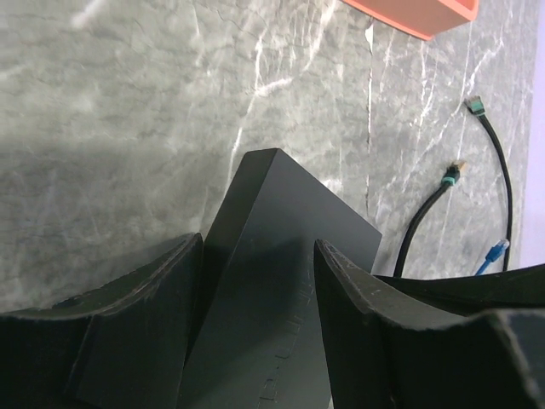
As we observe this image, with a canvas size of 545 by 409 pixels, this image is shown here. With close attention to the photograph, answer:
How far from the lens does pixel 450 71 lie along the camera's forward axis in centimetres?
34.6

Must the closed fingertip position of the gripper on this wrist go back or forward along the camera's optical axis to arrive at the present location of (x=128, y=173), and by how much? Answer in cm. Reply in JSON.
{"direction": "back", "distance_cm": 1.9}

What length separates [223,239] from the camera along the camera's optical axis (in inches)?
5.66

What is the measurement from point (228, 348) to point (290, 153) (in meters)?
0.11

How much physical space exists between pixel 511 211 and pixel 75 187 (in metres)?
0.66

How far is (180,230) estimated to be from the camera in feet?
0.48

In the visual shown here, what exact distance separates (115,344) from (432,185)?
33.1cm

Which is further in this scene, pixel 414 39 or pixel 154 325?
pixel 414 39

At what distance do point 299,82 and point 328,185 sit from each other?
66 mm

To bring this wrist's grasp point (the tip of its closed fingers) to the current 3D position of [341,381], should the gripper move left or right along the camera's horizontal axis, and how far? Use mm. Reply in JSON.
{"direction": "right", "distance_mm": 25}

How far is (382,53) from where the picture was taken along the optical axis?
0.25m

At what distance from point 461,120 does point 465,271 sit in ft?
0.63

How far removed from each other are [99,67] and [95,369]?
4.10 inches

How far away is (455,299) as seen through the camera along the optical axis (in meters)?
0.18

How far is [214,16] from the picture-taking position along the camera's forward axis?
15.1 centimetres

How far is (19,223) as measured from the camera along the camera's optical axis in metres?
0.11

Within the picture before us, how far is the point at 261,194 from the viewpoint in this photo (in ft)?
0.47

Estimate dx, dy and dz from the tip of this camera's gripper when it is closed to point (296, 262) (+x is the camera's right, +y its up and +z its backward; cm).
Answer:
(1.8, -0.9, -1.0)

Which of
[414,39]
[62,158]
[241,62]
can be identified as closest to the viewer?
[62,158]

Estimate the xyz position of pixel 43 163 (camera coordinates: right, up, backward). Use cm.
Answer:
(-7.6, 1.5, -11.1)

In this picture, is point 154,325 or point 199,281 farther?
point 199,281

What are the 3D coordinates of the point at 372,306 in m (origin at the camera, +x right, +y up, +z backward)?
(0.023, -0.023, -0.075)

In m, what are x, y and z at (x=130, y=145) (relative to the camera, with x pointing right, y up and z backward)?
(-0.055, 0.024, -0.130)

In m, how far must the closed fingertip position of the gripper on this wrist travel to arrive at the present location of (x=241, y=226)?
0.01

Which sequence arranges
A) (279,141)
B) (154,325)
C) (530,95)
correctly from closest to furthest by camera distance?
(154,325)
(279,141)
(530,95)

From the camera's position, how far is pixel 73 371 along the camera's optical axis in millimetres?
58

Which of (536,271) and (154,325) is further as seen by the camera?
(536,271)
